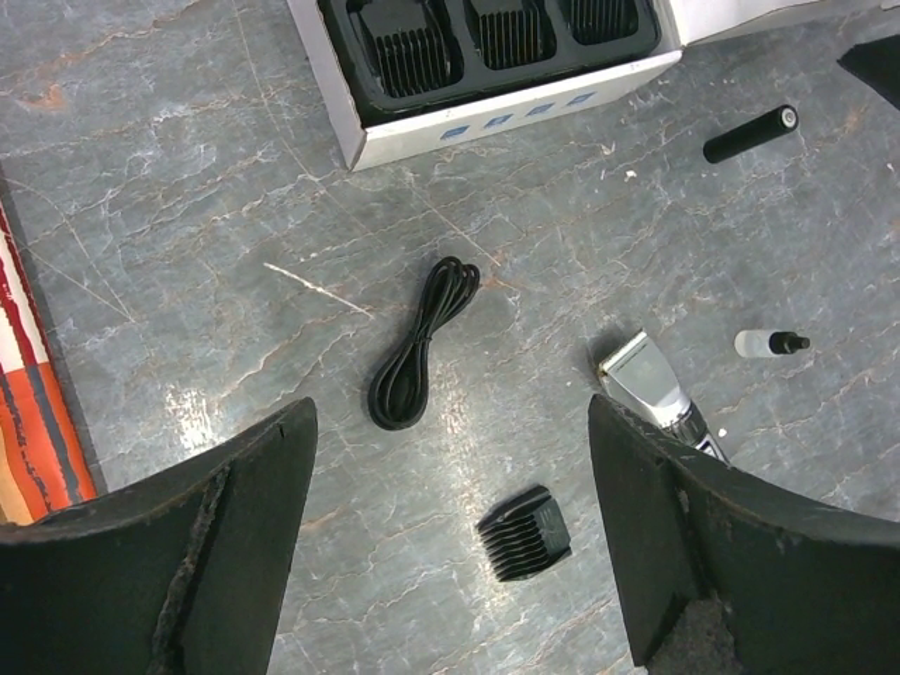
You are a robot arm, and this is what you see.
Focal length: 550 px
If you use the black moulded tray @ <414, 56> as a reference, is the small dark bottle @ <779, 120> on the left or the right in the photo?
right
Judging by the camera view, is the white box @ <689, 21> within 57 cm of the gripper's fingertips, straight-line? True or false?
True
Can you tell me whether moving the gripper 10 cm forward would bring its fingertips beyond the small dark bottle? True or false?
False
